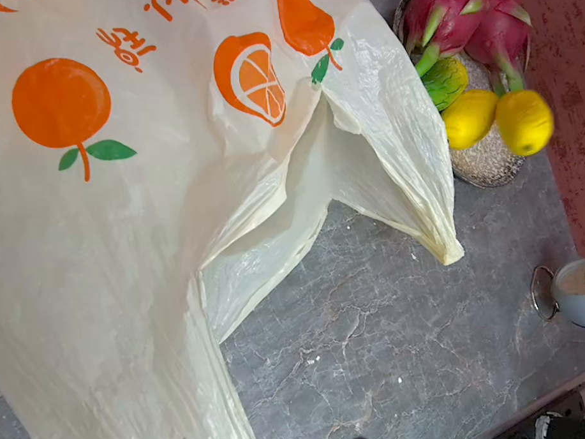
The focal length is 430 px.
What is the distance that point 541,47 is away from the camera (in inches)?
31.52

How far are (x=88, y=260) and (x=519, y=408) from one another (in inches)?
21.16

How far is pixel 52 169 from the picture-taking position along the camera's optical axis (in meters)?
0.179

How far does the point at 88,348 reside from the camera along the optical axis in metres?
0.161

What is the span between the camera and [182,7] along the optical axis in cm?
22.6

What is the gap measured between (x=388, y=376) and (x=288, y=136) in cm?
28.7

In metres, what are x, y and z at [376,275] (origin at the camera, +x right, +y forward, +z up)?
(0.083, 0.443, -0.053)

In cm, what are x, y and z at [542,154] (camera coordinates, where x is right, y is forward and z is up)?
(40.1, 72.1, 10.0)

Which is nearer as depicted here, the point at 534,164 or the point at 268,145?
the point at 268,145

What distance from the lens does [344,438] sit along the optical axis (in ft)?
1.229

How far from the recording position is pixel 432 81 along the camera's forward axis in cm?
49.9

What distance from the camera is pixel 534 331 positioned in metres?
0.584

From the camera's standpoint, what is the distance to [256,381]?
0.339 m

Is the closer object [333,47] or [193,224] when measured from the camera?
[193,224]

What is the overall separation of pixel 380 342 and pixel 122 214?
0.315 meters

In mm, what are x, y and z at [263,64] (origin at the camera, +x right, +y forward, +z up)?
(-17, 235, 80)

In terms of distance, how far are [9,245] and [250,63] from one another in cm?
14.2

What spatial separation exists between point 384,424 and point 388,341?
2.78 inches

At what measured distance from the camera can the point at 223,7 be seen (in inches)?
9.92

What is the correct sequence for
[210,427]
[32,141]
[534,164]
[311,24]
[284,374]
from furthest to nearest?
[534,164]
[284,374]
[311,24]
[32,141]
[210,427]

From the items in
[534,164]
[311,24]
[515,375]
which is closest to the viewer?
[311,24]

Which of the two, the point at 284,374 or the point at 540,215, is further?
the point at 540,215

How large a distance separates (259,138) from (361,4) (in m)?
0.184
